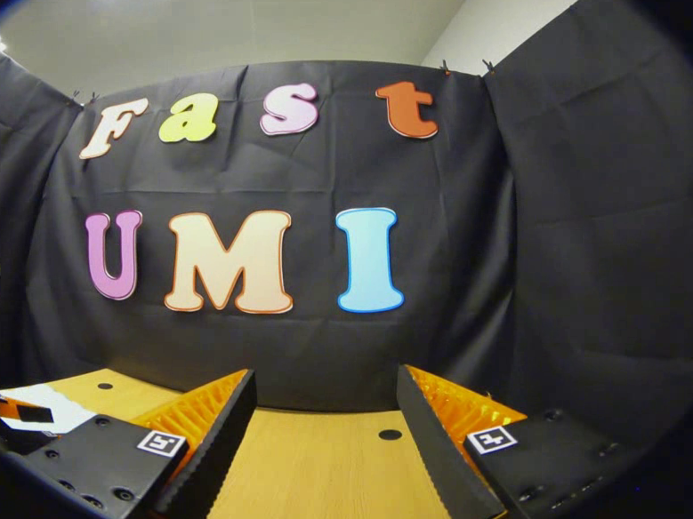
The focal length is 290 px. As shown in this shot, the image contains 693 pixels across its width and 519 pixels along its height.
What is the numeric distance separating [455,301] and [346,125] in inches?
26.87

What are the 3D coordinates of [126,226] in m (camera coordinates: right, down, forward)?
(-0.671, -0.106, 0.674)

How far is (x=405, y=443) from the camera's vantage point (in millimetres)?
540

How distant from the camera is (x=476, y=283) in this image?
765mm

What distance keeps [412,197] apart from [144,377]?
3.497 ft

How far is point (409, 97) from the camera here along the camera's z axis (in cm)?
82.9

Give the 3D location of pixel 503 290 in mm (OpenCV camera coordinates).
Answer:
(483, 112, 774)

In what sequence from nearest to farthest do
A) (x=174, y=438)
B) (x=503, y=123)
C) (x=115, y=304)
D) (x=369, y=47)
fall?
(x=174, y=438) < (x=115, y=304) < (x=503, y=123) < (x=369, y=47)

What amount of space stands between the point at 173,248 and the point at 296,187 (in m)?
0.41

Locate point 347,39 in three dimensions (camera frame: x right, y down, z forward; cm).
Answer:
(4.4, -202.1, 164.7)

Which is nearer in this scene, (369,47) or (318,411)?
(318,411)

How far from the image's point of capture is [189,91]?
0.79 metres

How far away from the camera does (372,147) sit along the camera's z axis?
2.610ft

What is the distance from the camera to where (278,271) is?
0.72m

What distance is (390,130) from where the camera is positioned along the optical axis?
2.648 ft

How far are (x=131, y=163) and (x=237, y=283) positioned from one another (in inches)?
25.28

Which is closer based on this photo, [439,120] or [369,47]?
[439,120]

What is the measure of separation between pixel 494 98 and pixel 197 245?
119.1 centimetres

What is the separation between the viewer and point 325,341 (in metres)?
0.70

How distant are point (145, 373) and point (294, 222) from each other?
0.74 meters

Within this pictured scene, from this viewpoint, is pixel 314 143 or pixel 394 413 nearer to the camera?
pixel 394 413

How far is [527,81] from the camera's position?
0.62m

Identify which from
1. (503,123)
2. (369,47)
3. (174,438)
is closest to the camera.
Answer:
(174,438)
